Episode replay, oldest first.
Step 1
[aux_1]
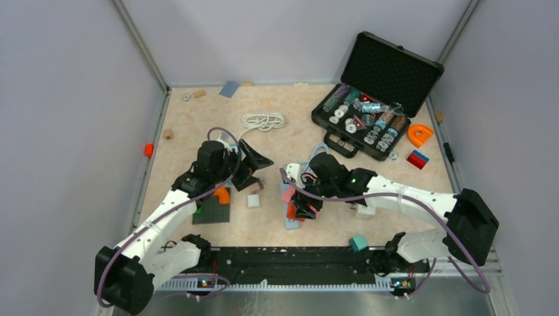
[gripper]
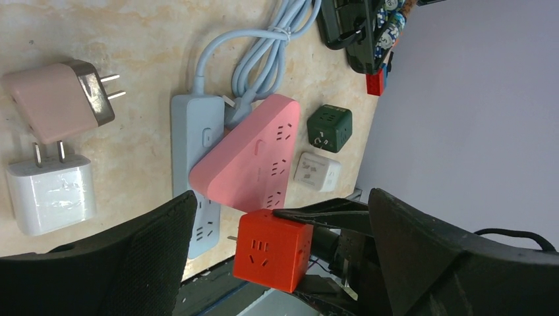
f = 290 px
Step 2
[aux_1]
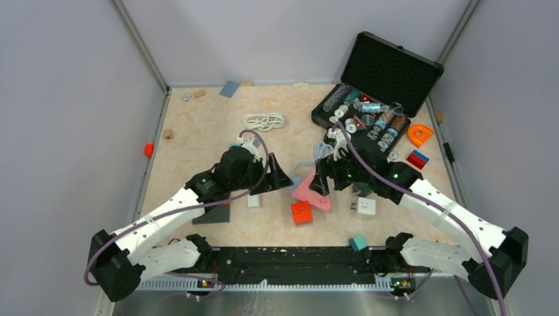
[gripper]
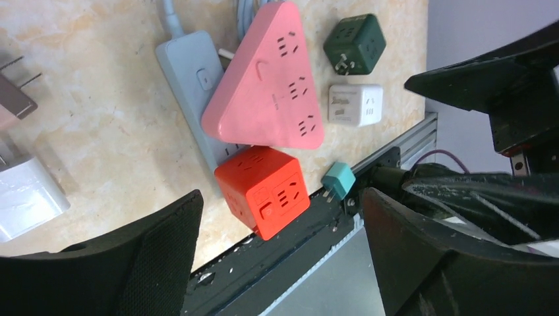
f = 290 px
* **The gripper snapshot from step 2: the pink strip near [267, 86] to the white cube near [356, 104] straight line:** 17 cm
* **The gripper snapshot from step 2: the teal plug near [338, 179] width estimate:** 6 cm
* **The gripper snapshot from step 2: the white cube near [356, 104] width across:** 8 cm
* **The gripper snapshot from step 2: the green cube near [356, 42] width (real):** 8 cm
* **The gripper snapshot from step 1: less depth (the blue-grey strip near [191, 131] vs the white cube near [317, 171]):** the blue-grey strip
